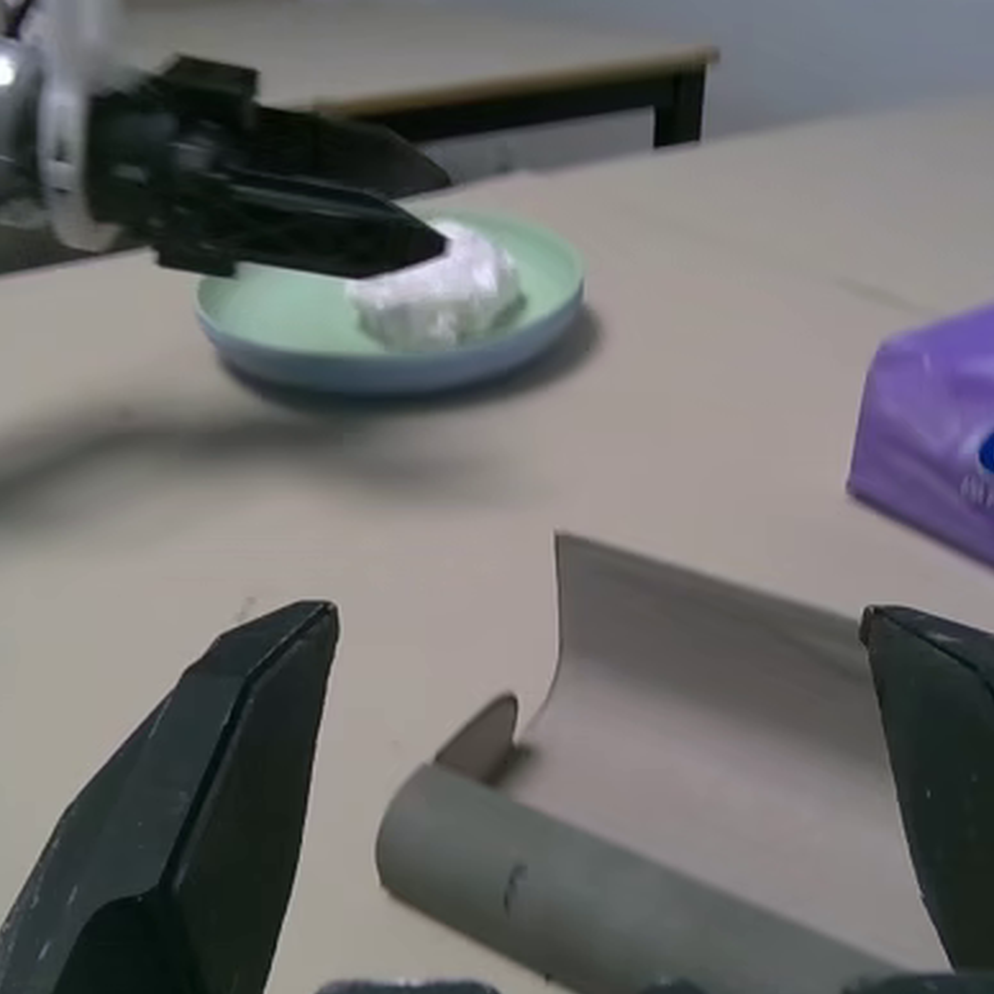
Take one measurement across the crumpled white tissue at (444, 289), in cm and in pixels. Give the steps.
Physical size ≈ 7.6 cm
Edges: (373, 337), (503, 251)
Size in pixels = √((503 - 373)² + (337 - 251)²) = 156 px
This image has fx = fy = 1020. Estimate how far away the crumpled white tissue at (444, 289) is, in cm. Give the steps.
Depth = focal length · physical size / size in pixels = 1020 · 7.6 / 156 = 49.7 cm
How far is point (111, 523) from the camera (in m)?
0.36
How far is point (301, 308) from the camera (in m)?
0.51
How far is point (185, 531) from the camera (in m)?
0.36
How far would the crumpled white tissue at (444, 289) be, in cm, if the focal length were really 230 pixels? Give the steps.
Depth = focal length · physical size / size in pixels = 230 · 7.6 / 156 = 11.2 cm
